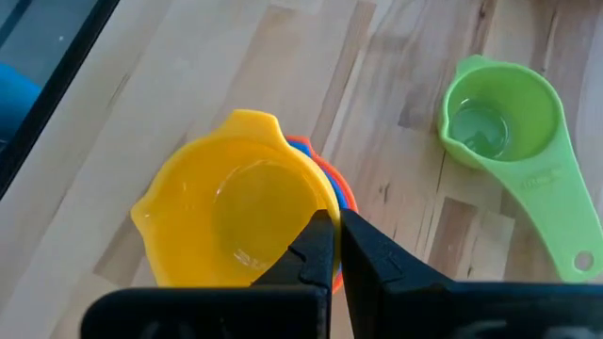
(1) Estimate the camera's range to the yellow cup seen at (236, 218). Roughly is fine. Say it as you would aloud.
Solution: thirteen centimetres
(2) depth from camera for pixel (561, 128)
Roughly is fine. Say it as you would aloud.
Solution: seventeen centimetres
(3) Pixel (301, 220): less than 30 centimetres from camera?
Solution: yes
(4) I need to know: is pixel (341, 122) nearer the camera than pixel (170, 194) is?
Solution: no
(5) which of pixel (477, 224) and pixel (335, 99) does the camera see from farther away
Solution: pixel (335, 99)
(6) In this picture, how far from the camera is pixel (310, 47)? Roughly is fine. Say it as you would aloud.
Solution: twenty-four centimetres
